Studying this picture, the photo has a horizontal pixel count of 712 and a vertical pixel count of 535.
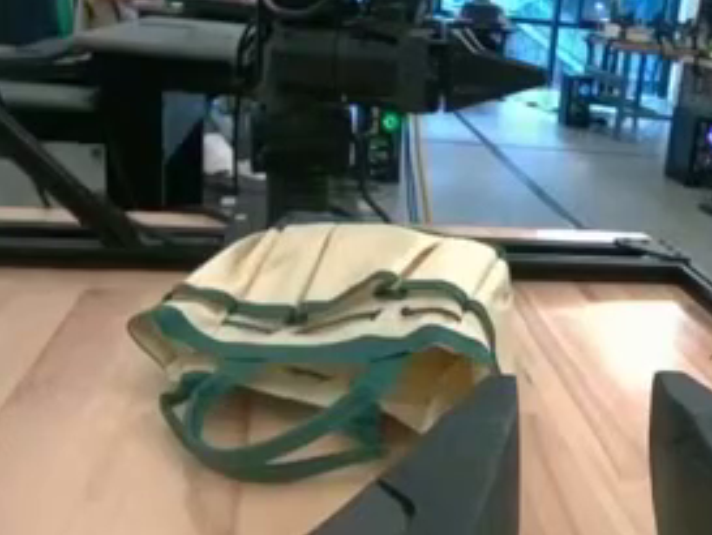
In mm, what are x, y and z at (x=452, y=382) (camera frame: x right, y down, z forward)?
(52, 60, 443)

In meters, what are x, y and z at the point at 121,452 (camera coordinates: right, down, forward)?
(-0.119, 0.097, 0.469)

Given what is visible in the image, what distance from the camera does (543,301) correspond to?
722mm

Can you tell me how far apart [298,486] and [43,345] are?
24.0cm

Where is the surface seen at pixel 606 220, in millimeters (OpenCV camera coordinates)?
(1276, -240, 4169)

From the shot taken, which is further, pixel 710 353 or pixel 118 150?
pixel 118 150

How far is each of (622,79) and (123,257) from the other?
5.51 meters

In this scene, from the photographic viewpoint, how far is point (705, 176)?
197.71 inches

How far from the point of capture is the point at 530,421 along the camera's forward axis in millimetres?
515

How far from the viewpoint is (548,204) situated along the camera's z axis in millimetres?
4305

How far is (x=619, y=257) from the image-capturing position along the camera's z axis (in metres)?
0.82

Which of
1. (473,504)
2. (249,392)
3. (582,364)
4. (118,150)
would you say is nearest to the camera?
(473,504)

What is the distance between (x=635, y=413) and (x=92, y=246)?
0.47m

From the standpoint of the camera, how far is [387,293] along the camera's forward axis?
443 millimetres

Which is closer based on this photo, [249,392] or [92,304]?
[249,392]

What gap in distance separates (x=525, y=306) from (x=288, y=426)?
28.6cm

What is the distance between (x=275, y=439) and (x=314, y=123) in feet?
0.95

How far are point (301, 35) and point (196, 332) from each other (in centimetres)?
27.5

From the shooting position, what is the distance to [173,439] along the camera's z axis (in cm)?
48.5

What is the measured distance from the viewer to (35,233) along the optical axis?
77.4 cm

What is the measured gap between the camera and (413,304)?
43.1 centimetres

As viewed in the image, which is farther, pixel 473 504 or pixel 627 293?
pixel 627 293

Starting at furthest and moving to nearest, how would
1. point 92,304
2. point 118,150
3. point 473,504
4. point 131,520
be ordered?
point 118,150
point 92,304
point 131,520
point 473,504
